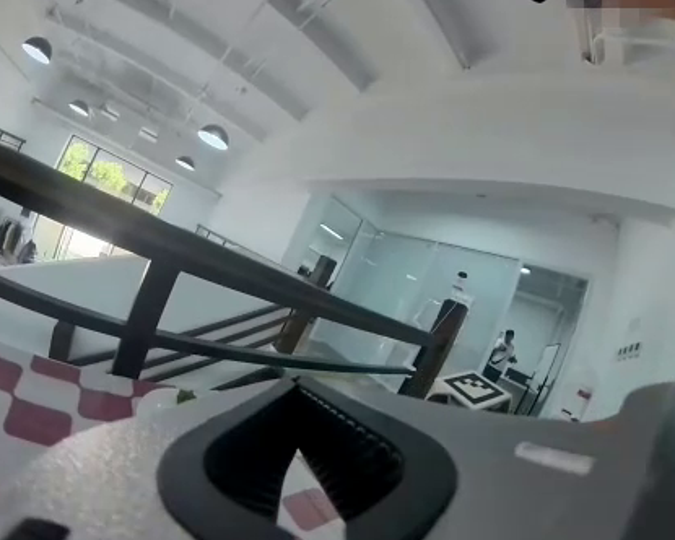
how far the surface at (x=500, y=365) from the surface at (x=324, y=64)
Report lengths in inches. About 262.0 in.
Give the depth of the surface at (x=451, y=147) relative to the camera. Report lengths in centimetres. The camera is 216.1 cm from the surface at (x=451, y=147).
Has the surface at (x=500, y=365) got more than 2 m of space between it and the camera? Yes
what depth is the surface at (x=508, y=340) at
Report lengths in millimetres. It's 5057 mm away.
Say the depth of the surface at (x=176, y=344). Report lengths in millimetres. 492 mm.
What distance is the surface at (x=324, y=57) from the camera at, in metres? The depth is 2.950 m.
